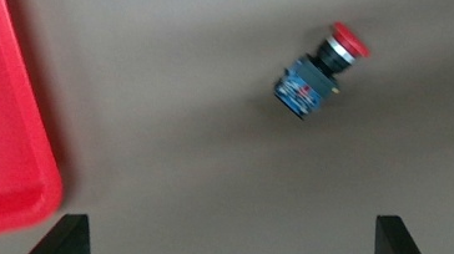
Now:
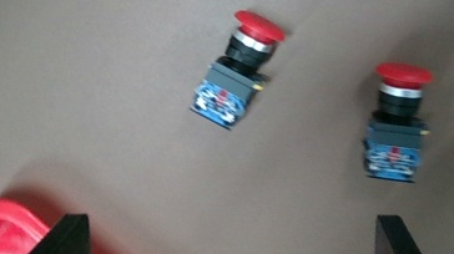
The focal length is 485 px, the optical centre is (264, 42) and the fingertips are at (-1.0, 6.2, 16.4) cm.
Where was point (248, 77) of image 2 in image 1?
out of view
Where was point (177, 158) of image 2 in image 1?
out of view
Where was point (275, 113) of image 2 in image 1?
[238, 4]
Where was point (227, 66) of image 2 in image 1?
out of view
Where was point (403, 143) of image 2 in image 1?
[315, 87]
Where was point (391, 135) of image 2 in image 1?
[311, 75]
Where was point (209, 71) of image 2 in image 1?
out of view
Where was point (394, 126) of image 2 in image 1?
[318, 71]
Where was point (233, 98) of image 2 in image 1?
out of view
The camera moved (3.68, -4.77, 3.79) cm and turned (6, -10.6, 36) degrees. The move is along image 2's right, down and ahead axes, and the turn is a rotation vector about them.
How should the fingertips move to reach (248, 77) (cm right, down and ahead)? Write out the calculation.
Match in image 1: out of view, so can't triangulate
Depth by eye ≈ 33.2 cm
Right of the camera = (x - centre x) * depth / focal length = (248 - 264) * 33.2 / 485 = -1.1 cm
Down from the camera = (y - centre y) * depth / focal length = (77 - 42) * 33.2 / 485 = 2.4 cm
Offset = (right, down, depth) - fingertips = (-1.1, 2.4, 33.2) - (-1.0, 6.2, 16.4) = (-0.1, -3.8, 16.8) cm
Between the fingers? no
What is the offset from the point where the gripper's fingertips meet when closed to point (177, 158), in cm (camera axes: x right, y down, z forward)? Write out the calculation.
Match in image 1: out of view, so can't triangulate
Depth by eye ≈ 36.6 cm
Right of the camera = (x - centre x) * depth / focal length = (177 - 264) * 36.6 / 485 = -6.6 cm
Down from the camera = (y - centre y) * depth / focal length = (158 - 42) * 36.6 / 485 = 8.8 cm
Offset = (right, down, depth) - fingertips = (-6.6, 8.8, 36.6) - (-1.0, 6.2, 16.4) = (-5.6, 2.6, 20.2) cm
Between the fingers? no
